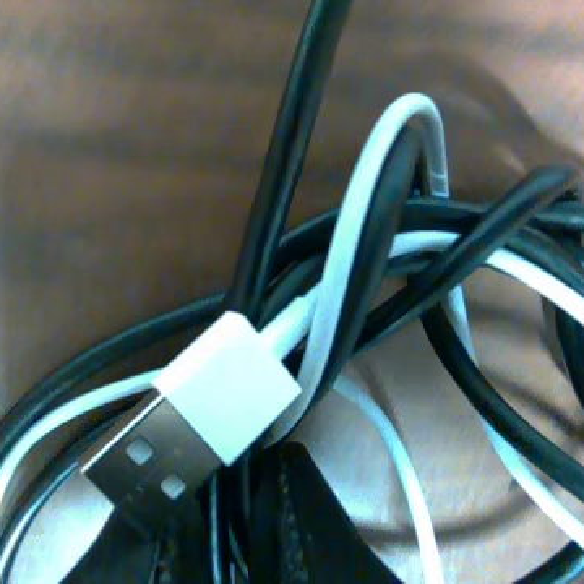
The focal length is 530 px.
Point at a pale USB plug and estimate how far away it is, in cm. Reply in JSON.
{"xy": [227, 388], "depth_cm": 6.9}
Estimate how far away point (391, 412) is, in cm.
9.9
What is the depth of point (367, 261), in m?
0.077
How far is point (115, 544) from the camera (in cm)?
6.2
